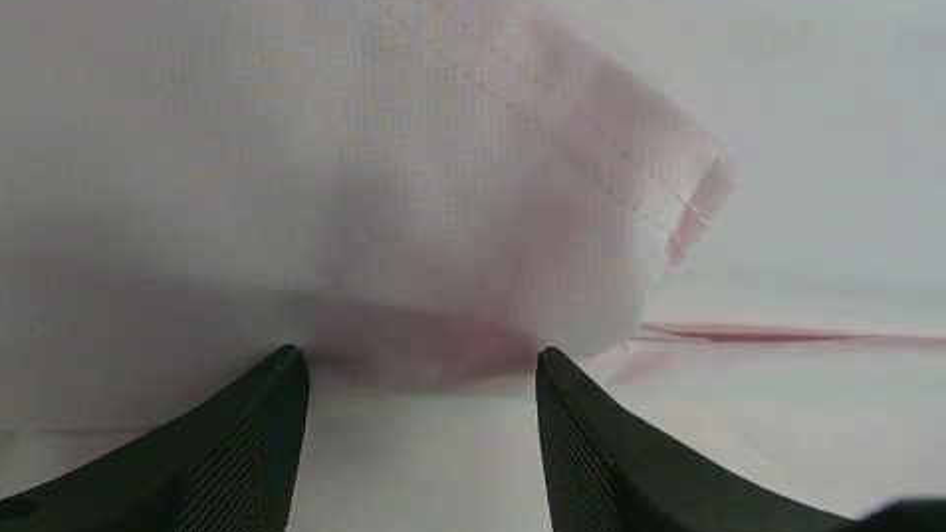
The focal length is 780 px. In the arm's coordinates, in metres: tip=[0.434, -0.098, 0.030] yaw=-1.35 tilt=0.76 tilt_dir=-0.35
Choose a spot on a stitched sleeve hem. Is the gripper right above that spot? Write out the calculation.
Stitched sleeve hem: pixel (601, 149)
Spot straight below the gripper: (377, 336)
Offset right in the picture ≈ 0.053 m
Offset up in the picture ≈ 0.037 m
Picture right, in the arm's axes = (cos(yaw), sin(yaw)) = (cos(-1.35), sin(-1.35)) = (0.219, -0.976)
Picture up, in the arm's axes = (-sin(yaw), cos(yaw)) = (0.976, 0.219)
Move = offset right * picture right + offset up * picture up = 0.053 * (0.219, -0.976) + 0.037 * (0.976, 0.219) = (0.048, -0.044) m
Target = tip + move = (0.434, -0.098) + (0.048, -0.044) = (0.482, -0.142) m
Distance to move = sqrt(0.048^2 + (-0.044)^2) = 0.065 m
Lined up (within 0.02 m)? 0.065 >= 0.02, so no
